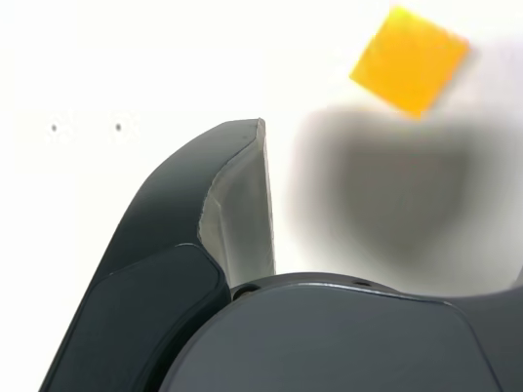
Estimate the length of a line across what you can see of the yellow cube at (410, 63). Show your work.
Physical size ~ 4.0 cm
Opposite edges: (386, 102), (436, 24)
Apparent size = sqrt((436 - 386)**2 + (102 - 24)**2) = 93 px
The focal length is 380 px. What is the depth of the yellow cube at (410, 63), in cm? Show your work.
Distance = focal length * physical size / apparent size = 380 * 4.0 / 93 = 16.3 cm
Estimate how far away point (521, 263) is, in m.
0.228
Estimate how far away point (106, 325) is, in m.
0.062
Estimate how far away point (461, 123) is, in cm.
21.5
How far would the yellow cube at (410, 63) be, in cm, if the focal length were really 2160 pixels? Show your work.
Distance = focal length * physical size / apparent size = 2160 * 4.0 / 93 = 92.9 cm
